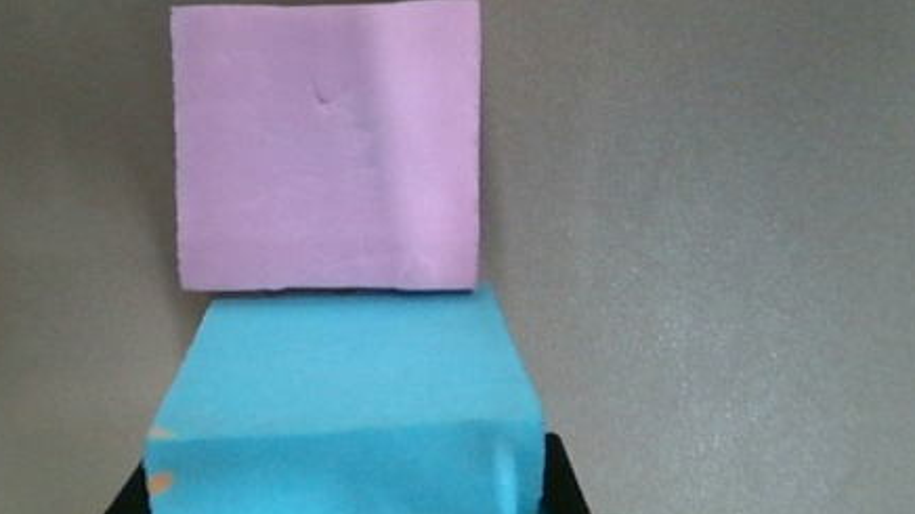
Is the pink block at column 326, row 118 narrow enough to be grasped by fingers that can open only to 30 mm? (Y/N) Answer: N
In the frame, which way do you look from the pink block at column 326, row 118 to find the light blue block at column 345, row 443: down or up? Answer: Down
